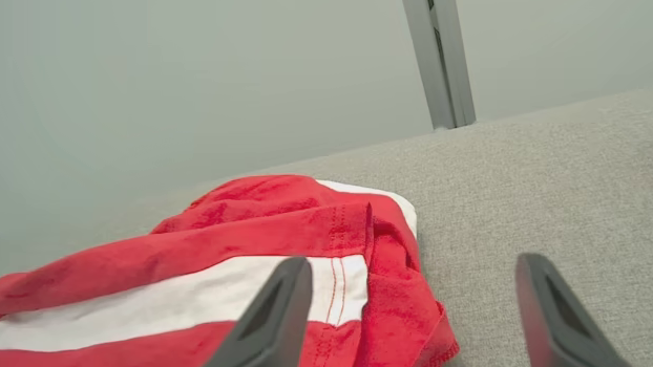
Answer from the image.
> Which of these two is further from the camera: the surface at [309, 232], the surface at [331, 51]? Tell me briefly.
The surface at [331, 51], it's more distant.
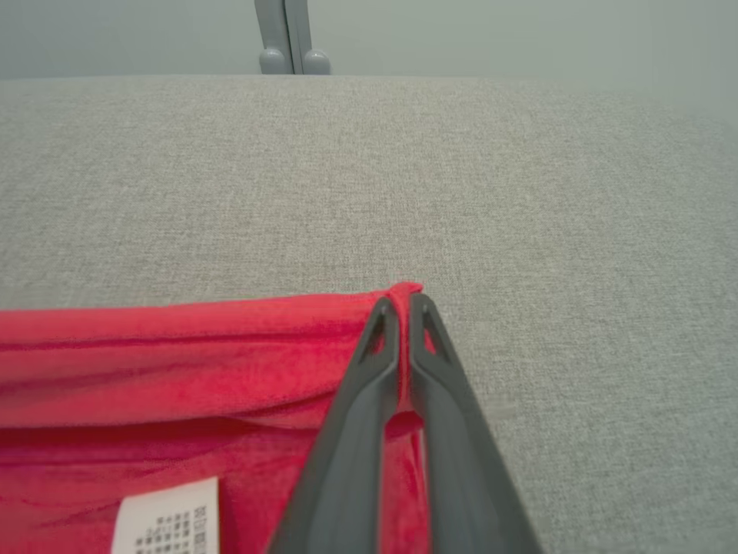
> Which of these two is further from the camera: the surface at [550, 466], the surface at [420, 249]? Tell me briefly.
The surface at [420, 249], it's more distant.
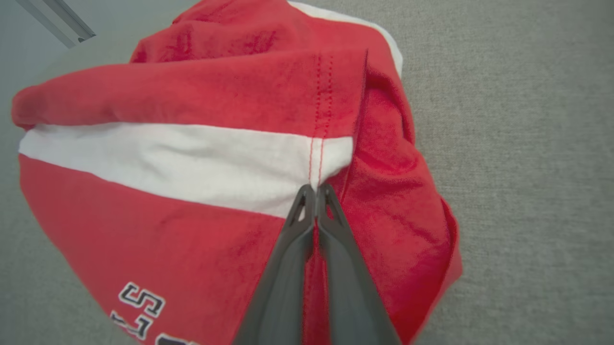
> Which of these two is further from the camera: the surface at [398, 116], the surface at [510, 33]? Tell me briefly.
The surface at [510, 33], it's more distant.
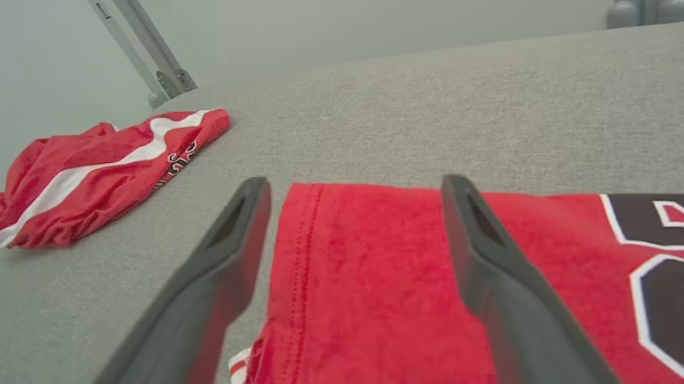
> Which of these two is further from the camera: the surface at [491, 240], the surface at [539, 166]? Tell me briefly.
The surface at [539, 166], it's more distant.
